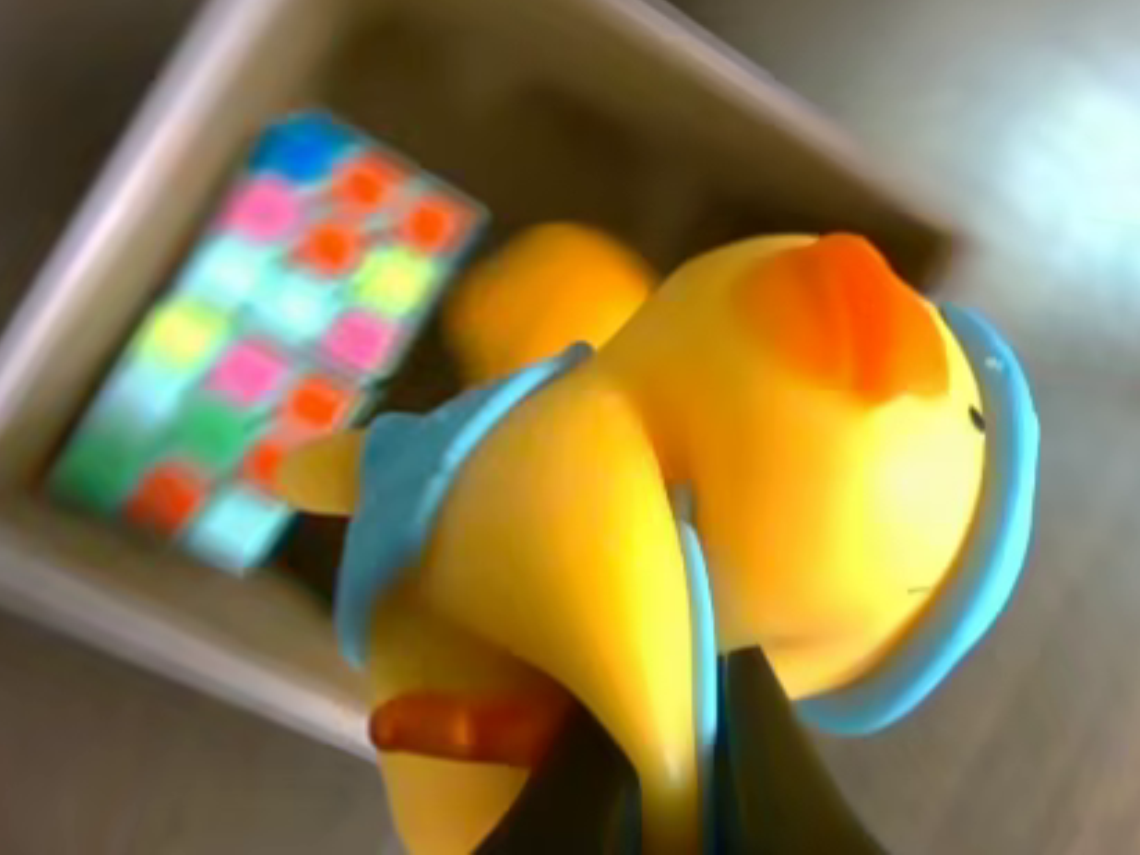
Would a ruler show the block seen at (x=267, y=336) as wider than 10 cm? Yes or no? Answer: no
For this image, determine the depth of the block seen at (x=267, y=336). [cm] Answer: That's 24.3 cm.
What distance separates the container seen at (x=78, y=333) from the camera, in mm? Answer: The depth is 208 mm.
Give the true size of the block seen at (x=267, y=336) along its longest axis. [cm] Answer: Somewhere around 12.1 cm.
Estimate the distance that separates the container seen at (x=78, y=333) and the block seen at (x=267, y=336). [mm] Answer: approx 45 mm
